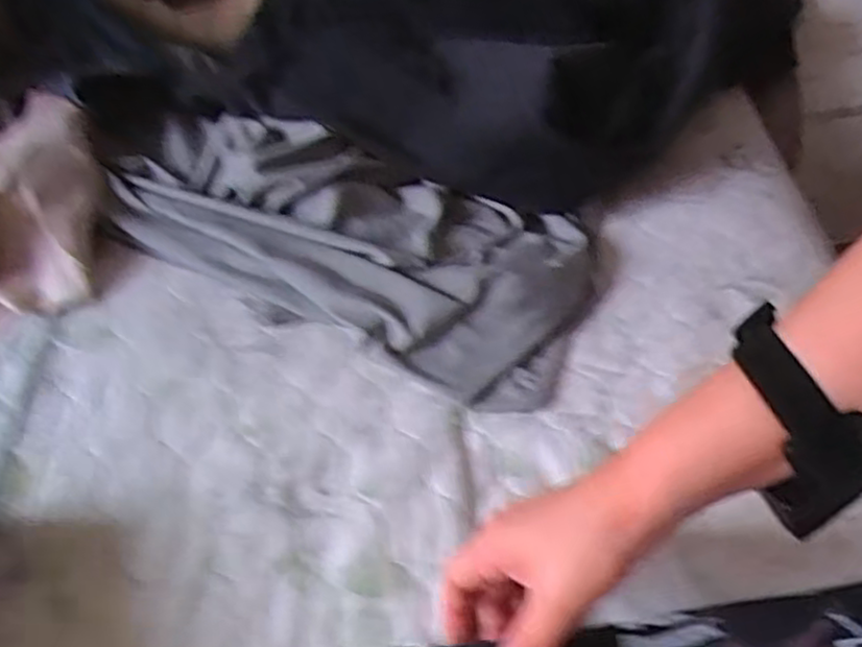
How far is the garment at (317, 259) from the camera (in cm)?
56.6
